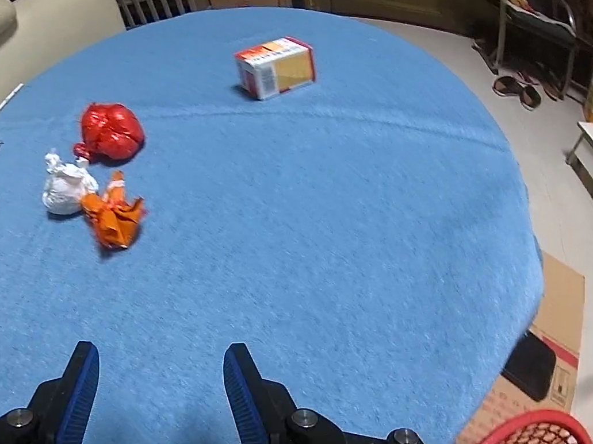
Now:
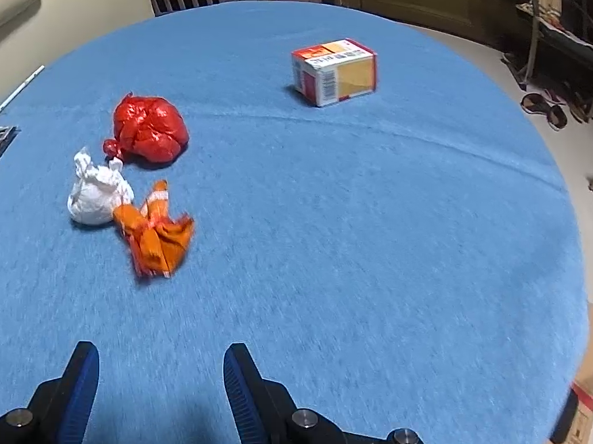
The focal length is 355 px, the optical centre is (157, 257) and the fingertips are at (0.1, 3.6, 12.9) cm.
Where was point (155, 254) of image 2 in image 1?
[111, 228]
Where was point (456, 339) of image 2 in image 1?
[384, 282]
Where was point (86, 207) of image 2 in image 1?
[58, 198]
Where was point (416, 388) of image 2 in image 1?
[345, 325]
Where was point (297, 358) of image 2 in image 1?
[232, 304]
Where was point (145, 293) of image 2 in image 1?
[107, 264]
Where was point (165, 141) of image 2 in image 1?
[123, 140]
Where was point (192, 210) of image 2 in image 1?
[146, 195]
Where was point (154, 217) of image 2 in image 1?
[112, 201]
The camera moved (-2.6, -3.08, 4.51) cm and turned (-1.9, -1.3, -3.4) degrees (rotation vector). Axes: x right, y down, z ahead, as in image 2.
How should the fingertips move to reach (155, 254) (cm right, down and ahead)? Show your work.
Match in image 1: (111, 228)
Lens distortion: small
With the camera's turn undone = (111, 228) rotated by (1.9, 1.3, 3.4) degrees = (121, 214)
Shift in y = 214 − 254 = -40 px
Pixels from centre = 214 − 257 = -43 px
Depth = (focal length × move down − pixels from centre × move ahead) ÷ shift = (355 × (-3.08) − (-43) × 4.51) ÷ (-40) = (-1093.4 − (-193.93)) ÷ (-40) = -899.47 ÷ (-40) = 22.5 cm
Right of the camera = (x − centre x) × depth ÷ focal length = (155 − 157) × 22.5 ÷ 355 = -0.1 cm
Down from the camera = (y − centre y) × depth ÷ focal length = (254 − 257) × 22.5 ÷ 355 = -0.2 cm
From the fingertips = (right, down, depth) − fingertips = (-0.1, -0.2, 22.5) − (0.1, 3.6, 12.9) = (-0.2, -3.8, 9.6) cm
Is that point where the fingertips would close? no
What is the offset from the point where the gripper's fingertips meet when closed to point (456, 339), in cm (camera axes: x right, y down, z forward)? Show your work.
Match in image 1: (384, 282)
Lens distortion: too large to triangulate
Depth ≈ 15.2 cm
Right of the camera ≈ 18.0 cm
Down from the camera ≈ 4.9 cm
From the fingertips = (right, down, depth) − fingertips = (18.0, 4.9, 15.2) − (0.1, 3.6, 12.9) = (17.9, 1.3, 2.3) cm
Is that point where the fingertips would close? no
